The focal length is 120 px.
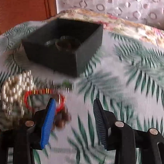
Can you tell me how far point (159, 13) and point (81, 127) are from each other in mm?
2102

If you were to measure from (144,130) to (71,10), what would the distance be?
144.6cm

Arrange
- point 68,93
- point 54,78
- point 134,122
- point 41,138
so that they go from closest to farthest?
1. point 41,138
2. point 134,122
3. point 68,93
4. point 54,78

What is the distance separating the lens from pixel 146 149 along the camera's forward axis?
60 mm

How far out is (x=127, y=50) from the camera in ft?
0.855

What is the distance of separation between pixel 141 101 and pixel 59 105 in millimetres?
129

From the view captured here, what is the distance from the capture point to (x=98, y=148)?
0.129 meters

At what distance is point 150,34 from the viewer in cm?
95.5

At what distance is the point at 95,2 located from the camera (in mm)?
1693

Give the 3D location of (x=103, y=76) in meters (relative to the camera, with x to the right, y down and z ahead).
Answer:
(0.039, -0.009, 0.208)

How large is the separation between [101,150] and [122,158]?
0.088 m

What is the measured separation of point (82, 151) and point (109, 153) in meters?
0.035

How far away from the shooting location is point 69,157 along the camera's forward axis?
0.401ft

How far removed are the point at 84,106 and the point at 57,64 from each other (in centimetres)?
8.5

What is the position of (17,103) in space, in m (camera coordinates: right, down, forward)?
(-0.100, 0.036, 0.162)

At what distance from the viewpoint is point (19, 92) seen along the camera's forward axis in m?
0.163

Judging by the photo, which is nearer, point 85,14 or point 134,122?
point 134,122

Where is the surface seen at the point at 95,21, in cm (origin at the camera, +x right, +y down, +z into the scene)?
(14.7, -62.5, 110.3)

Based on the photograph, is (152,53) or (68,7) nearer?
(152,53)

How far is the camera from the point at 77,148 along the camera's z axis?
0.131m

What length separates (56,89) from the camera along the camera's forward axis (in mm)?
190

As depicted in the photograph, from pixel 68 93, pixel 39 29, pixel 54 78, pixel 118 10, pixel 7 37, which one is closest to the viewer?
pixel 68 93

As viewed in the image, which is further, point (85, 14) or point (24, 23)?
point (85, 14)
